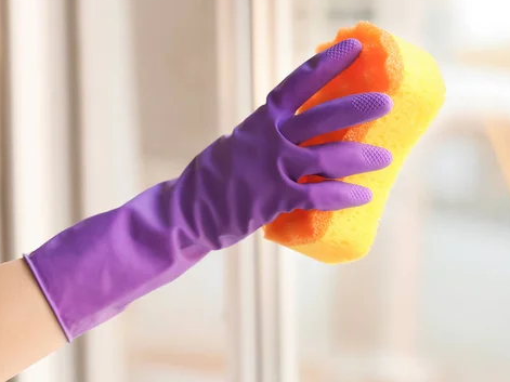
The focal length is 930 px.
Distance from camera to the sponge at (386, 132): does it exceed 100 centimeters? Reply YES or NO.
NO
how far the sponge at (386, 132) from the purple rubber glove at (213, 199)
(Unit: cm) Round it.
14
The point at (421, 240) further away than the purple rubber glove at (213, 199)? Reply YES or NO.
YES
How far does the point at (509, 61) lie from the point of view of this shot (cm)? Round it.
88
Tell me: the point at (496, 171) or the point at (47, 261), which is nearer the camera?
point at (47, 261)
